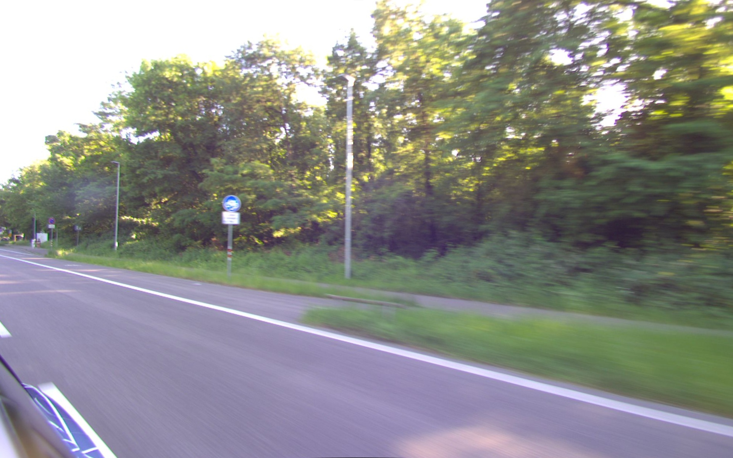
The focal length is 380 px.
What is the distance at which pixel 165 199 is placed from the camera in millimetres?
35014

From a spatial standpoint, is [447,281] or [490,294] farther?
[447,281]

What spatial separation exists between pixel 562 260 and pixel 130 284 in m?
14.4

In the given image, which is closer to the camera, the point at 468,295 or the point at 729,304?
the point at 729,304

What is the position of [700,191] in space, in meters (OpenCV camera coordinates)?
(8.89, -0.94, 9.98)

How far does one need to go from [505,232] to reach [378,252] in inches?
265

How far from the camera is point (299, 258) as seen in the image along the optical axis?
65.0 feet

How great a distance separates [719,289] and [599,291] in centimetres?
237

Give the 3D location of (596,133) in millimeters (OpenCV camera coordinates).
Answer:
(7078, -2754, 11431)

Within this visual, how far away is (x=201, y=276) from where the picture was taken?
1484 cm

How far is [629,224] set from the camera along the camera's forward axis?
13.5m

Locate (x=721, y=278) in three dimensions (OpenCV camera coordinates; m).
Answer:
(8.30, 1.13, 8.76)

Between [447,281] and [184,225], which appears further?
[184,225]

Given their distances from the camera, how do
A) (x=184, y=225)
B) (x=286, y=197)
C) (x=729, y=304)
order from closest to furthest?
(x=729, y=304) → (x=286, y=197) → (x=184, y=225)

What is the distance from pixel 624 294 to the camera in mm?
9658

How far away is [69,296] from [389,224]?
12120 millimetres

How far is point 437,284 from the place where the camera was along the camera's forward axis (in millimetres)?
12532

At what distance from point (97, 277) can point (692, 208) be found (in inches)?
866

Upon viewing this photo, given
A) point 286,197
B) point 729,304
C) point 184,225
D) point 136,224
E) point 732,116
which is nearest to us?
point 729,304

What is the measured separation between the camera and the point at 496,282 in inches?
487

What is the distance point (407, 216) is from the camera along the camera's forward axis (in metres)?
17.0

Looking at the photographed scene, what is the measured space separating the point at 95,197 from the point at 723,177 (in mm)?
49171

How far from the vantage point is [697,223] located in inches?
466
